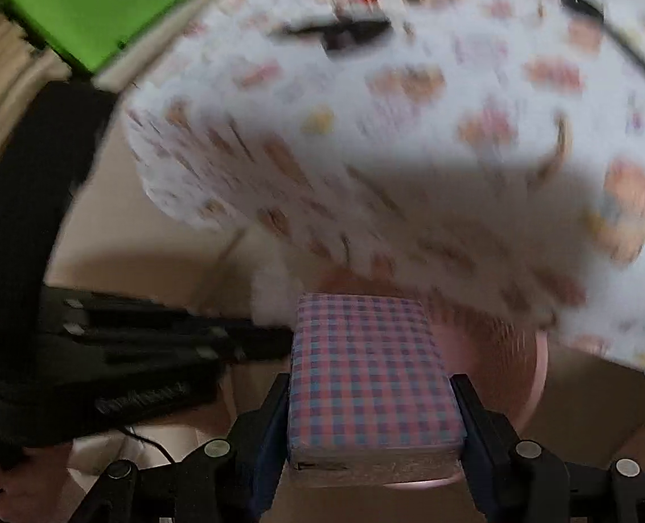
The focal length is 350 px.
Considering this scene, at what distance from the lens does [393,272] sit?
0.267 meters

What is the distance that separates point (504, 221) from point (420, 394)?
0.069 m

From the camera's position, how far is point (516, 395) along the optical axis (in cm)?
26.0

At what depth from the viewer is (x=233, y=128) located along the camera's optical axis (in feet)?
0.622

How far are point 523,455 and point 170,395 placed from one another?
95 millimetres

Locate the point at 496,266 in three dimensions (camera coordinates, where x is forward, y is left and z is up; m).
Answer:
(0.154, -0.083, -0.001)

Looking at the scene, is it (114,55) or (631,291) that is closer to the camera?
(631,291)

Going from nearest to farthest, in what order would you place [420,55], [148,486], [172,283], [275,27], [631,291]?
[148,486]
[631,291]
[420,55]
[275,27]
[172,283]

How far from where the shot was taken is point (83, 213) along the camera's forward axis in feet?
1.336

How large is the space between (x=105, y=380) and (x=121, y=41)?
511 millimetres

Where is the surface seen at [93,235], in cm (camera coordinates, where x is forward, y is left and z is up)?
(43.5, 33.9, 4.6)

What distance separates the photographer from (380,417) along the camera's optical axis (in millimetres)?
85

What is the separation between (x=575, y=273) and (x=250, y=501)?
0.418 ft

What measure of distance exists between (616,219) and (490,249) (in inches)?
2.41

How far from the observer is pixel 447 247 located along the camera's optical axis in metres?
0.173

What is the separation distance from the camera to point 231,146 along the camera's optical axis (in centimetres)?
20.9

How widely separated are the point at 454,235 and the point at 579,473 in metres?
0.117

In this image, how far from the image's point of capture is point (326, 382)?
98 millimetres

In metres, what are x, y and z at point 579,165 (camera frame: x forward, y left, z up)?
(0.095, -0.088, 0.036)

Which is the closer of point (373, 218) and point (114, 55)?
point (373, 218)

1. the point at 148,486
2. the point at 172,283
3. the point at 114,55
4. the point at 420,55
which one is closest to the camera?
the point at 148,486

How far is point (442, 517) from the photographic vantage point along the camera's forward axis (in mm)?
371

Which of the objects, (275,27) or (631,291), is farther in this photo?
(275,27)
